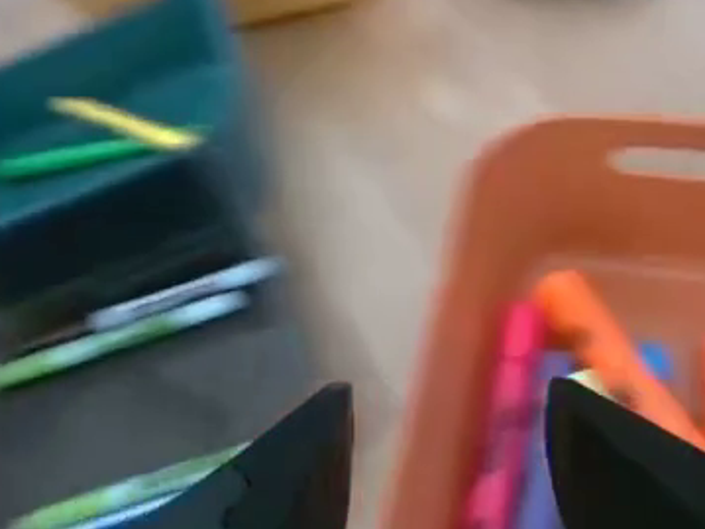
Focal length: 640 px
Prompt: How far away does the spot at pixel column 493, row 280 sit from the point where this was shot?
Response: The camera is 9.9 inches from the spot at pixel column 493, row 280.

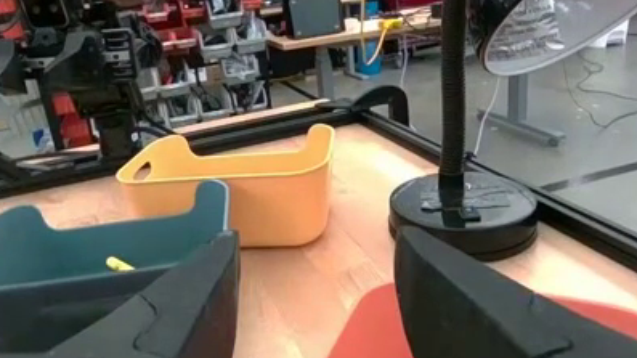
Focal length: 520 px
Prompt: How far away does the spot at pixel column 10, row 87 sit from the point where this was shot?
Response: The camera is 18.8 inches from the spot at pixel column 10, row 87.

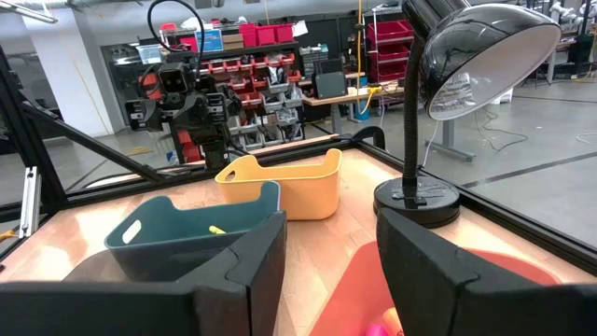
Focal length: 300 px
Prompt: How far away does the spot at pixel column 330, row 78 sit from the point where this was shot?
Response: The camera is 92.9 inches from the spot at pixel column 330, row 78.

